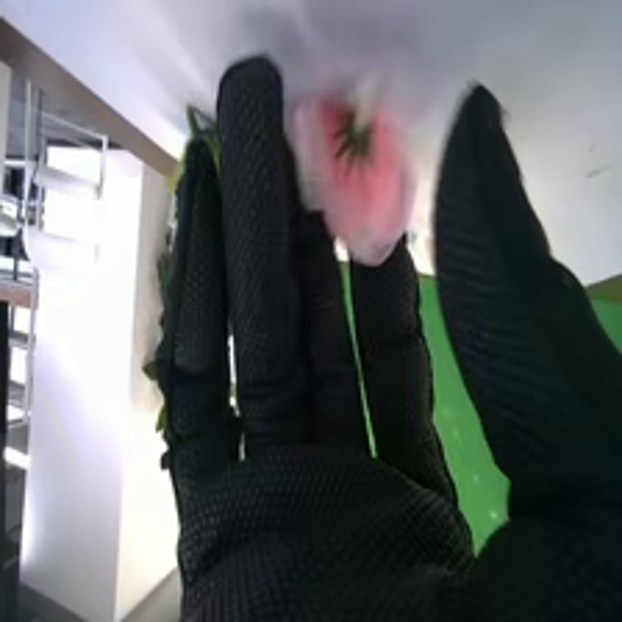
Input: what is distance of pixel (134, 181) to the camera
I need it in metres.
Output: 2.78 m
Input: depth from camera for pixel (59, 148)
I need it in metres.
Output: 2.85 m
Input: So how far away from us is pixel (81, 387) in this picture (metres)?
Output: 2.77 m
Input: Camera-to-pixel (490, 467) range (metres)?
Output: 1.13 m
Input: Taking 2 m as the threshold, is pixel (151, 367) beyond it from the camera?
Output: yes
